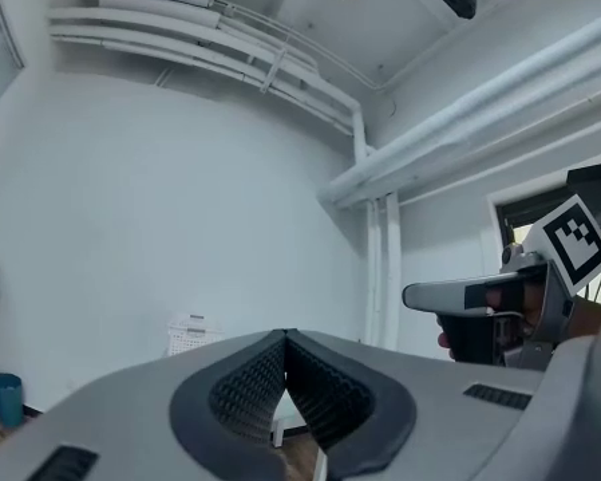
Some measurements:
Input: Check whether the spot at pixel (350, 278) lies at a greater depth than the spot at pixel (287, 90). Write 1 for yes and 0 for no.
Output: 1
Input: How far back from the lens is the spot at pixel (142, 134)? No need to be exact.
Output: Roughly 1.1 m.
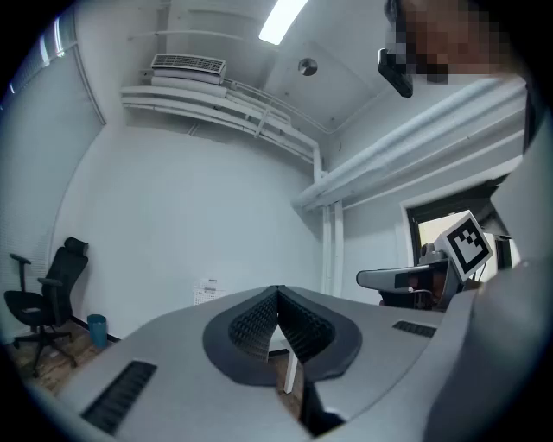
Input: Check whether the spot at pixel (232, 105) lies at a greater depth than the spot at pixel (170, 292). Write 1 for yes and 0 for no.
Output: 1
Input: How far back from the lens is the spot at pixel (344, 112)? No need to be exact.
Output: Roughly 1.4 m.
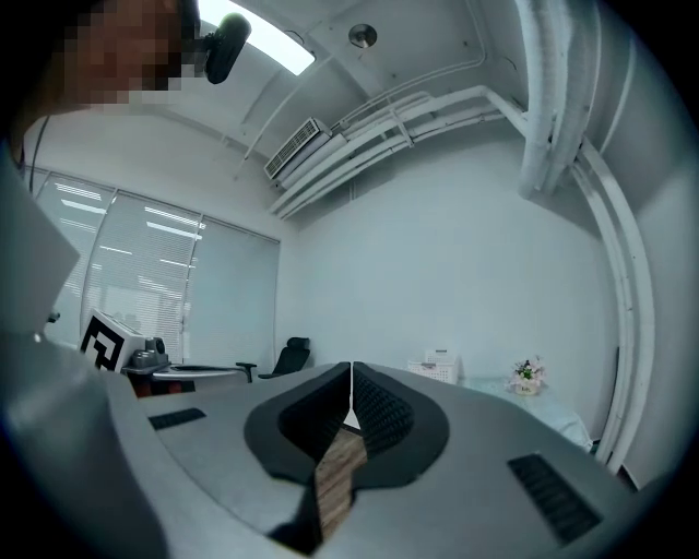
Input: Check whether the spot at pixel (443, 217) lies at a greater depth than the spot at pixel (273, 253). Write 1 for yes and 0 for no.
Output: 0
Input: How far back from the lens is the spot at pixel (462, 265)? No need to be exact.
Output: Roughly 1.1 m.
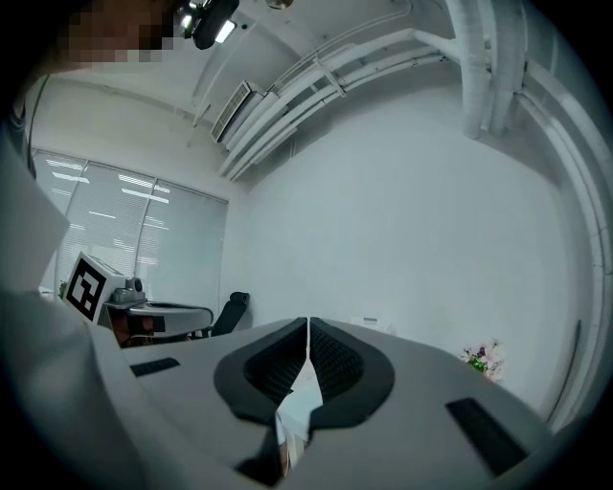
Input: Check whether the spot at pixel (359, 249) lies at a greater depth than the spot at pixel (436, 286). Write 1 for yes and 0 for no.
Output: 1
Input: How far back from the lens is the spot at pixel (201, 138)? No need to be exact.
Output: Roughly 1.6 m.
